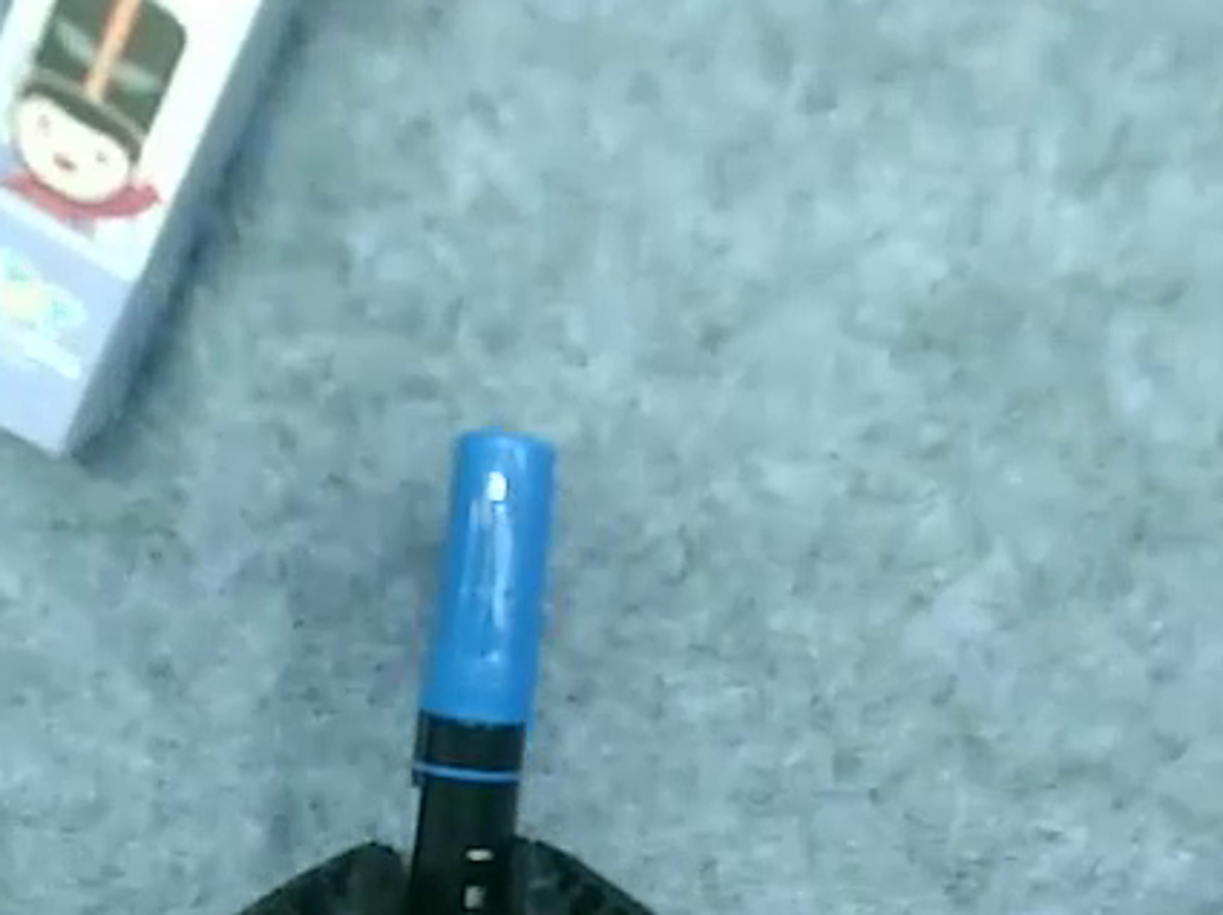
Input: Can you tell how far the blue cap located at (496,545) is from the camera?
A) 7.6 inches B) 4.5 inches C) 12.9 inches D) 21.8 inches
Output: B
